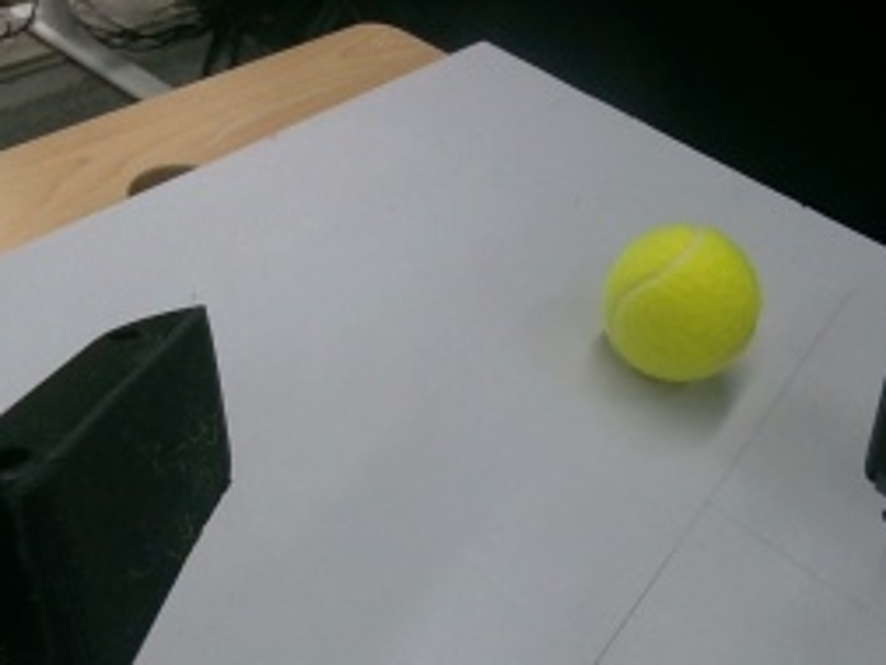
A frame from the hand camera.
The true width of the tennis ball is 0.062 meters.
